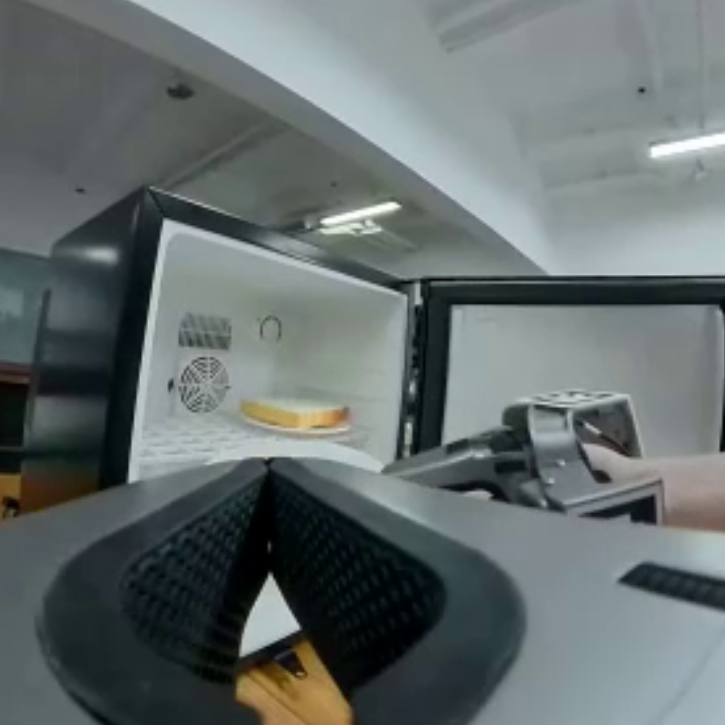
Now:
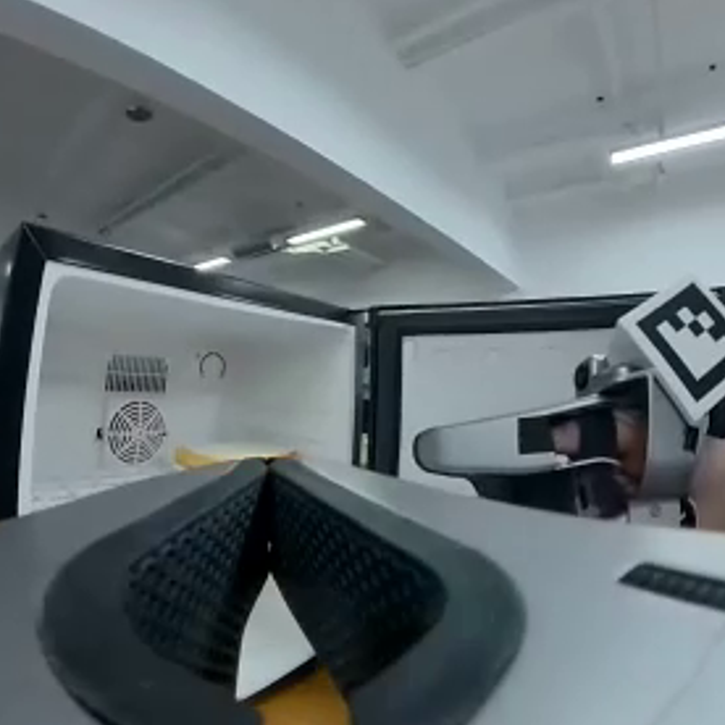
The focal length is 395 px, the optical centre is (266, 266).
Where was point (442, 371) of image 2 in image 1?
[487, 340]
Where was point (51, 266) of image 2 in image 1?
[167, 224]
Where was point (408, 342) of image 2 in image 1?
[457, 311]
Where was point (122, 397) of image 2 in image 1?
[192, 352]
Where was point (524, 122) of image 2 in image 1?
[564, 110]
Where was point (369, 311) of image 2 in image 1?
[420, 281]
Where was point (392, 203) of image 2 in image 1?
[430, 186]
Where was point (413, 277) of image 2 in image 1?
[447, 261]
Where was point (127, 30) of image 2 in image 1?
[177, 9]
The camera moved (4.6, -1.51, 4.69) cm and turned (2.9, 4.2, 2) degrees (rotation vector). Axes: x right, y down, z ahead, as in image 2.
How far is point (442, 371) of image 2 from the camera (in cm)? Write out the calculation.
Match in image 1: (487, 340)
Lens distortion: too large to triangulate
Depth by eye ≈ 42.0 cm
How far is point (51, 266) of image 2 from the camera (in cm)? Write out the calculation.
Match in image 1: (167, 224)
Lens distortion: too large to triangulate
Depth by eye ≈ 24.9 cm
